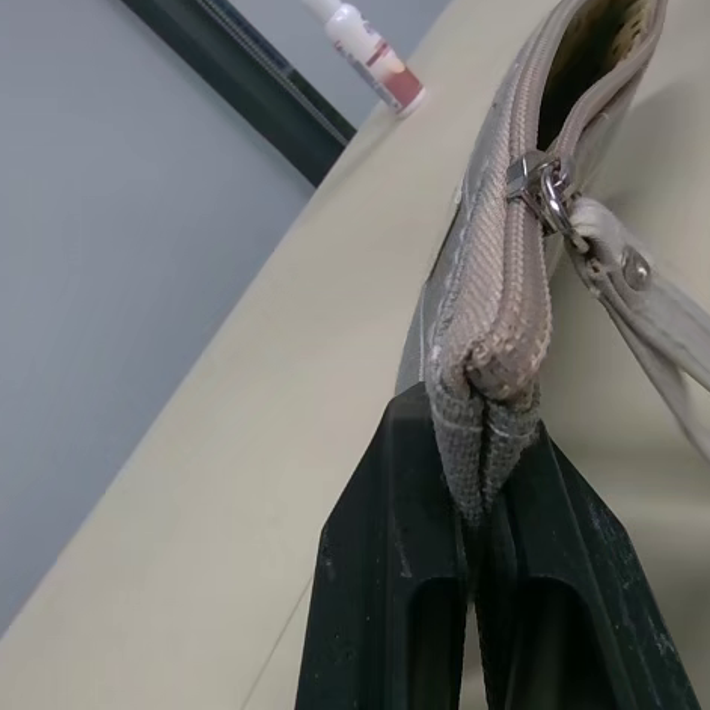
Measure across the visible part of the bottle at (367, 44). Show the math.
Actual size: about 3.8 cm
Opposite edges: (348, 62), (378, 35)
Size in pixels = sqrt((378 - 348)^2 + (62 - 35)^2) = 40 px
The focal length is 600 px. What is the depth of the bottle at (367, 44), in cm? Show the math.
Depth = focal length * actual size / size in pixels = 600 * 3.8 / 40 = 57.0 cm
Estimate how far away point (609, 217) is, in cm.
8.3
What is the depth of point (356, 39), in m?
0.558
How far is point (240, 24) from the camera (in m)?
0.885
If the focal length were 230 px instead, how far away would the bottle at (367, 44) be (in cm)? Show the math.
Depth = focal length * actual size / size in pixels = 230 * 3.8 / 40 = 21.9 cm
